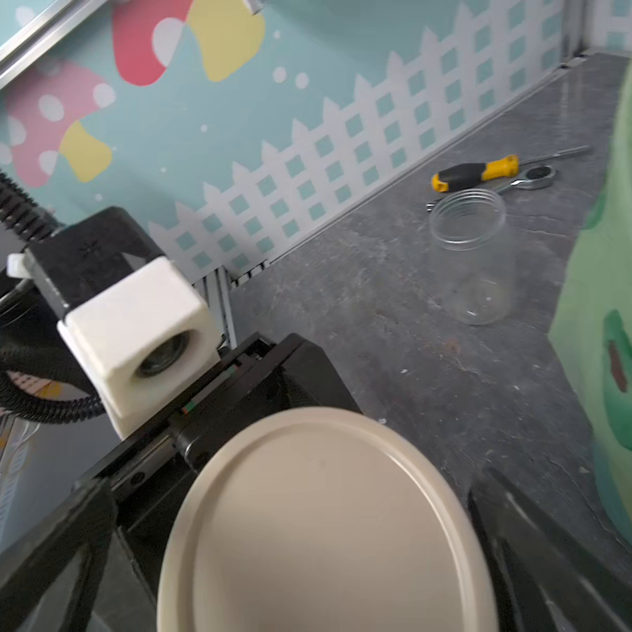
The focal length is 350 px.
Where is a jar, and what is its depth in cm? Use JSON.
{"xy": [472, 262], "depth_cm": 32.7}
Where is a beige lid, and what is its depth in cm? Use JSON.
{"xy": [321, 536], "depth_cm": 9.0}
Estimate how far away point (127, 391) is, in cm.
9.6
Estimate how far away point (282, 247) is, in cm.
73.0
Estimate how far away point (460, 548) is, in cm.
8.5
